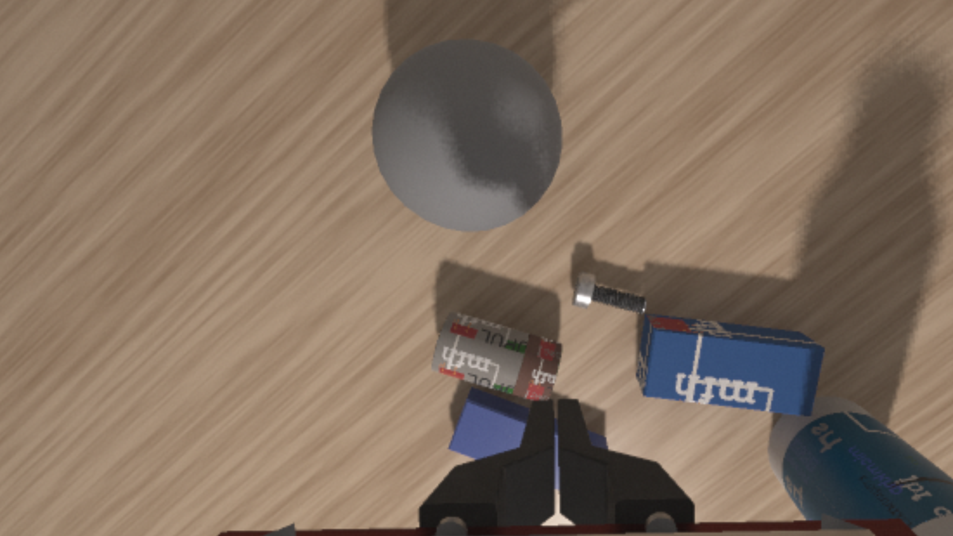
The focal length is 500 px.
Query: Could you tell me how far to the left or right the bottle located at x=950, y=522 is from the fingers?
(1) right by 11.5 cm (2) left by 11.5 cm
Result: 1
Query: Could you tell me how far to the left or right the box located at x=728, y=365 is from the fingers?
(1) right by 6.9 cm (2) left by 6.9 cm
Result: 1
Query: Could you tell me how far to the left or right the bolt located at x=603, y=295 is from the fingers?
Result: right by 2.0 cm
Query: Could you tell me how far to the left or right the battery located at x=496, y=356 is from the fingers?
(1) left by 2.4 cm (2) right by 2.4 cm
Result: 1
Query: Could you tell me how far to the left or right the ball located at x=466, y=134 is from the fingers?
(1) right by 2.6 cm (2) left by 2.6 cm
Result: 2
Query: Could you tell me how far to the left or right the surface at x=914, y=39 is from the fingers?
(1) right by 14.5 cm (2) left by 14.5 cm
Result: 1
